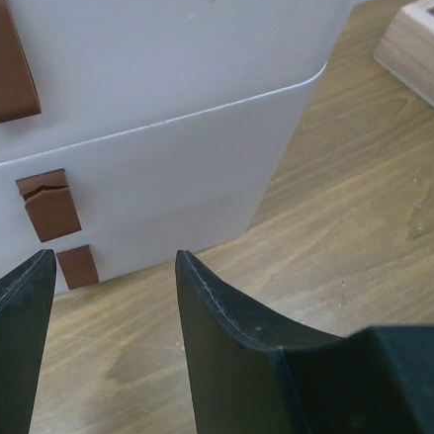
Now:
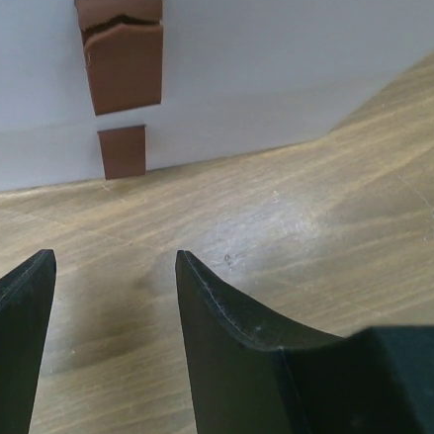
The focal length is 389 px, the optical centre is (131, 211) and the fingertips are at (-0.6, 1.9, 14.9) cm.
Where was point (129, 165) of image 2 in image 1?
[85, 276]
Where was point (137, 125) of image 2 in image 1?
[83, 245]
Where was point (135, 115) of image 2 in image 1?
[73, 239]
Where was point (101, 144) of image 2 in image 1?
[59, 262]
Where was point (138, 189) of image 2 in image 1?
[101, 295]
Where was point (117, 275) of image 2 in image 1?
[89, 369]
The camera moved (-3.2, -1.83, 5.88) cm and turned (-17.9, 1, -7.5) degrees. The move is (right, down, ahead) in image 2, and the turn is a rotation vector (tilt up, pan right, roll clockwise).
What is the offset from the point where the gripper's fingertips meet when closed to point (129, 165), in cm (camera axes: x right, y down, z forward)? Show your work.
Same point in image 1: (85, 276)
Lens distortion: small
Without the rotation = (85, 276) rotated by (17.9, -1, 7.5) degrees = (78, 147)
Disparity in x = 78 - 129 = -51 px
Pixels from centre = 78 - 131 = -53 px
Depth = (focal length · move right - pixels from centre · move ahead) / disparity = (389 · (-3.2) - (-53) · 5.88) / (-51) = (-1244.8 - (-311.64)) / (-51) = -933.16 / (-51) = 18.3 cm
Right of the camera = (x - centre x) · depth / focal length = (129 - 131) · 18.3 / 389 = -0.1 cm
Down from the camera = (y - centre y) · depth / focal length = (165 - 211) · 18.3 / 389 = -2.2 cm
From the fingertips = (right, down, depth) - fingertips = (-0.1, -2.2, 18.3) - (-0.6, 1.9, 14.9) = (0.5, -4.1, 3.4) cm
Between the fingers? no
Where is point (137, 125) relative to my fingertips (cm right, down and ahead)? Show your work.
Same point in image 1: (83, 245)
Lens distortion: small
Without the rotation = (83, 245) rotated by (17.9, -1, 7.5) degrees = (79, 115)
Disparity in x = 79 - 137 = -58 px
Pixels from centre = 79 - 131 = -52 px
Depth = (focal length · move right - pixels from centre · move ahead) / disparity = (389 · (-3.2) - (-52) · 5.88) / (-58) = (-1244.8 - (-305.76)) / (-58) = -939.04 / (-58) = 16.2 cm
Right of the camera = (x - centre x) · depth / focal length = (137 - 131) · 16.2 / 389 = 0.2 cm
Down from the camera = (y - centre y) · depth / focal length = (125 - 211) · 16.2 / 389 = -3.6 cm
From the fingertips = (right, down, depth) - fingertips = (0.2, -3.6, 16.2) - (-0.6, 1.9, 14.9) = (0.8, -5.5, 1.3) cm
Between the fingers? no
